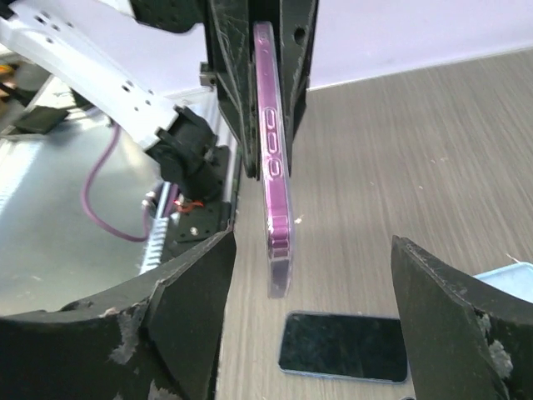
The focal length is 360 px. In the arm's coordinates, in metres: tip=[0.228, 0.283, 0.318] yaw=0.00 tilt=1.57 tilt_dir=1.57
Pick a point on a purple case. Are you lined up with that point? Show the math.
Purple case: pixel (273, 152)
Spot straight below the gripper: (359, 396)
Gap right in the image ≈ -0.012 m
Gap up in the image ≈ 0.032 m
Image right, in the arm's axes = (cos(yaw), sin(yaw)) = (cos(0.00), sin(0.00)) = (1.000, 0.000)
Image up, in the arm's axes = (-sin(yaw), cos(yaw)) = (0.000, 1.000)
Move = gap right · image right + gap up · image up = -0.012 · (1.000, 0.000) + 0.032 · (0.000, 1.000) = (-0.012, 0.032) m
New position = tip + move = (0.228, 0.283) + (-0.012, 0.032) = (0.216, 0.315) m
Distance to move = √((-0.012)² + 0.032²) = 0.034 m
Lined up (within 0.02 m)? 0.034 ≥ 0.02, so no
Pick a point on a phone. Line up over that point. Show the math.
Phone: pixel (337, 346)
Spot straight below the gripper: (359, 396)
Gap right in the image ≈ -0.021 m
Gap up in the image ≈ 0.051 m
Image right, in the arm's axes = (cos(yaw), sin(yaw)) = (cos(0.00), sin(0.00)) = (1.000, 0.000)
Image up, in the arm's axes = (-sin(yaw), cos(yaw)) = (0.000, 1.000)
Move = gap right · image right + gap up · image up = -0.021 · (1.000, 0.000) + 0.051 · (0.000, 1.000) = (-0.021, 0.051) m
New position = tip + move = (0.228, 0.283) + (-0.021, 0.051) = (0.207, 0.334) m
Distance to move = √((-0.021)² + 0.051²) = 0.055 m
Lined up before the move (within 0.02 m)? 0.055 ≥ 0.02, so no
